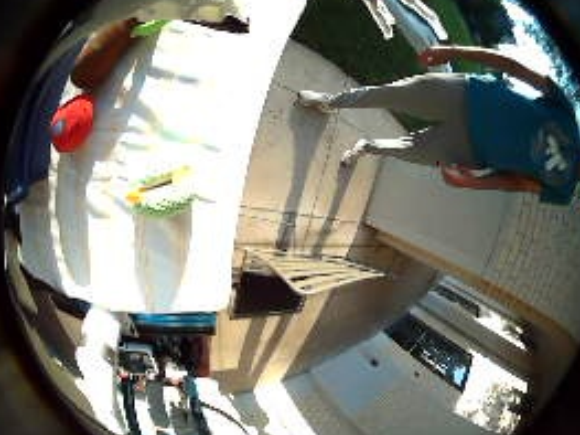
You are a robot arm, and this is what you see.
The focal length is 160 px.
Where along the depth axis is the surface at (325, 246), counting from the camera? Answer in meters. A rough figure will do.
1.44m
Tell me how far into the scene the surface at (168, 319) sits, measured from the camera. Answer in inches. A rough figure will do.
13in
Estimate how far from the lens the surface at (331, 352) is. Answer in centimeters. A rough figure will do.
250cm
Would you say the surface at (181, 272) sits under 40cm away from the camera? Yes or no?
yes
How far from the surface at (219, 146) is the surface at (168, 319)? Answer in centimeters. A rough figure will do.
43cm
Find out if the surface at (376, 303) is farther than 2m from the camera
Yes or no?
yes
